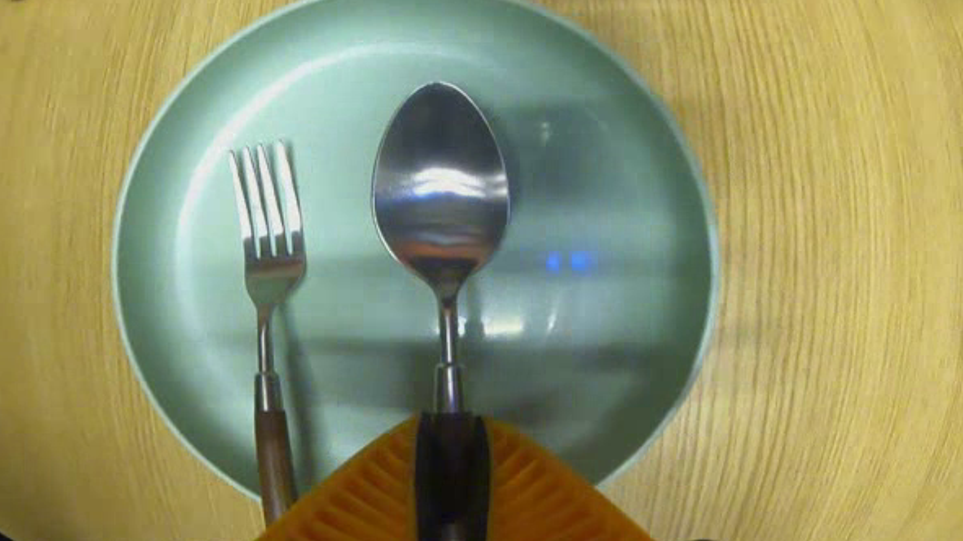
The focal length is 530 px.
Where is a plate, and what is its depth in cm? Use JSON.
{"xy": [590, 302], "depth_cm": 17.4}
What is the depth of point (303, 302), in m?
0.19
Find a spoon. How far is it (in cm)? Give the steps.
Pixel: (437, 183)
Endpoints: (391, 251), (498, 244)
Apparent size = sqrt((498 - 391)^2 + (251 - 244)^2) = 107 px
Actual size ≈ 3.3 cm
Depth = focal length * actual size / apparent size = 530 * 3.3 / 107 = 16.3 cm
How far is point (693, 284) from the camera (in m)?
0.16
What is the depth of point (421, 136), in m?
0.17
